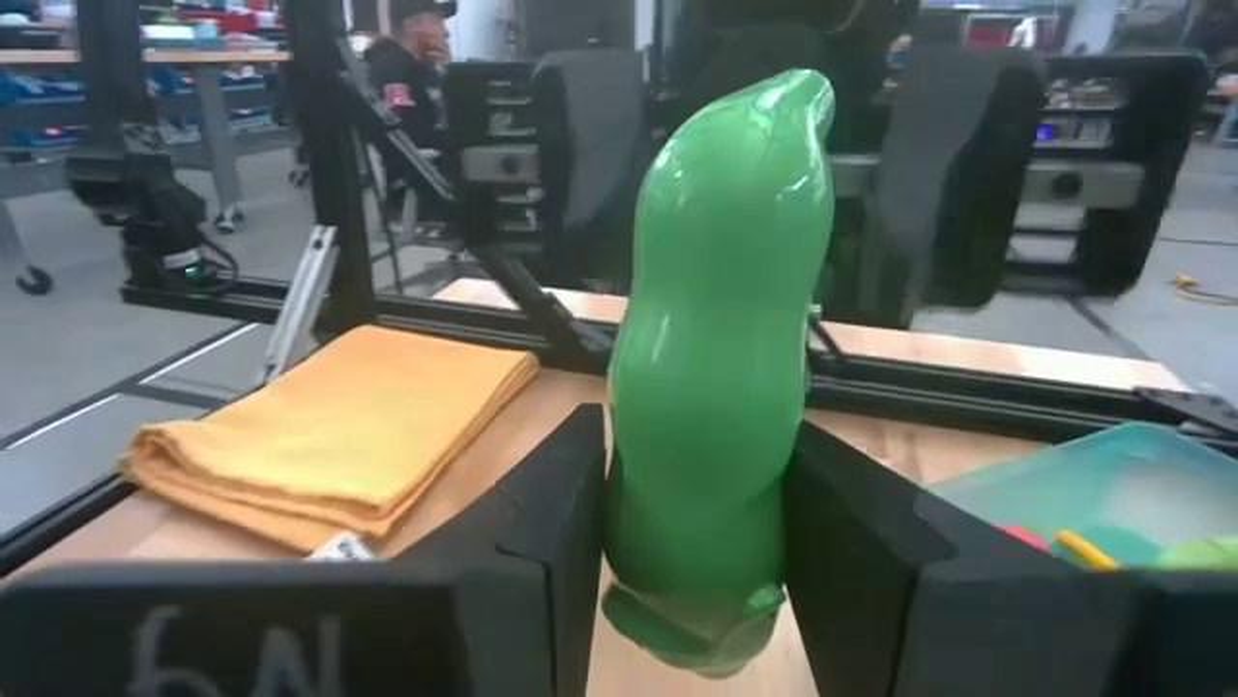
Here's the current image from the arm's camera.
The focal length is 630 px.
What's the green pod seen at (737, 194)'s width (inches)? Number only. 1.0
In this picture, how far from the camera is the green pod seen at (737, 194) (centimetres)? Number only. 7.5
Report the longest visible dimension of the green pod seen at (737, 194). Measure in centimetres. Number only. 8.0
